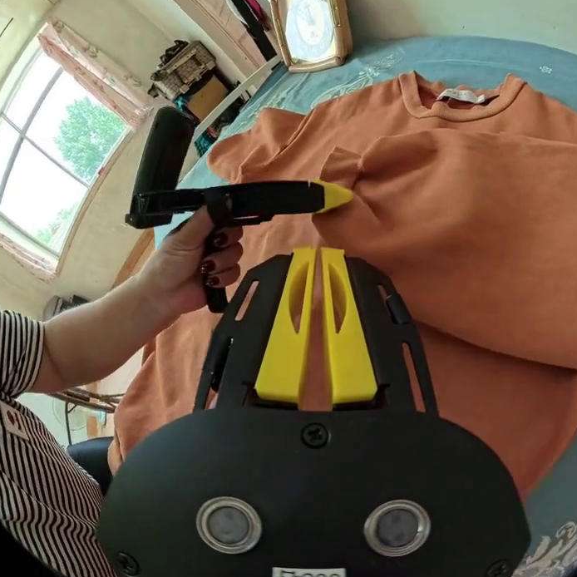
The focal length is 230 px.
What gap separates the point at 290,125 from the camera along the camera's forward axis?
1.399 feet

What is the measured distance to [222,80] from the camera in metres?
1.659

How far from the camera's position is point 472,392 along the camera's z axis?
136mm

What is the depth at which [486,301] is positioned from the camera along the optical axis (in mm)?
140

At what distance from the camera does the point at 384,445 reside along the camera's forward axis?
4.5cm

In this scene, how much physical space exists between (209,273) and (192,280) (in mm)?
17

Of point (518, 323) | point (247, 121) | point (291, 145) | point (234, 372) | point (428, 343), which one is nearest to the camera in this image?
point (234, 372)

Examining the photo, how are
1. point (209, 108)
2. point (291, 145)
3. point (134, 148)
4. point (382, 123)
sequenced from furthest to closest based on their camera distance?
point (134, 148)
point (209, 108)
point (291, 145)
point (382, 123)

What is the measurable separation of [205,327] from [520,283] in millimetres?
397

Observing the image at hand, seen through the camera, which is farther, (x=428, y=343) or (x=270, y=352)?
(x=428, y=343)

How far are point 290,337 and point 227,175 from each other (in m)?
0.561

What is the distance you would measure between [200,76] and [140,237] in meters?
2.380

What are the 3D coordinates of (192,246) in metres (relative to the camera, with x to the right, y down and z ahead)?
(-0.077, -0.031, 0.176)

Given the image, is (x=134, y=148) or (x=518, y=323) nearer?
(x=518, y=323)

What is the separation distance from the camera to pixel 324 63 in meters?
0.508

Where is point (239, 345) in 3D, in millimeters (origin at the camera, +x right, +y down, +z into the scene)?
(-17, 19, 76)

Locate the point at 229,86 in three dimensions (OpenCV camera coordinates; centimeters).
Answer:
(-65.2, -194.2, 171.3)

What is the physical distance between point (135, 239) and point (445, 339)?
379.4 cm

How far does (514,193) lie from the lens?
133 mm

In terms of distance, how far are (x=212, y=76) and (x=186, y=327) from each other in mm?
2386

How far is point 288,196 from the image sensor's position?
0.165m

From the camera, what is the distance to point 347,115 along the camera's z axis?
1.123ft

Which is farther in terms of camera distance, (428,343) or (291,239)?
(291,239)
